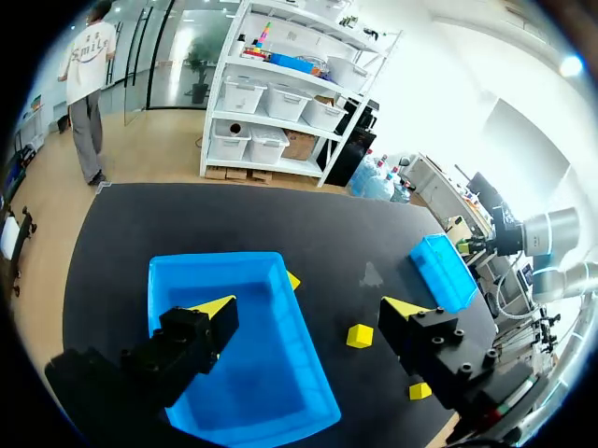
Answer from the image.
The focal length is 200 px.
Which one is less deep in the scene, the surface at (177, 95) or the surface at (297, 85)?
The surface at (297, 85).

